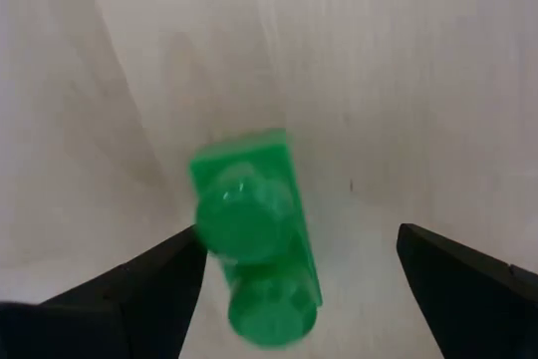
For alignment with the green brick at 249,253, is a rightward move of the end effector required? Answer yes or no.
no
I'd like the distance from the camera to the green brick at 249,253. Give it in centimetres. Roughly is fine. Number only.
9
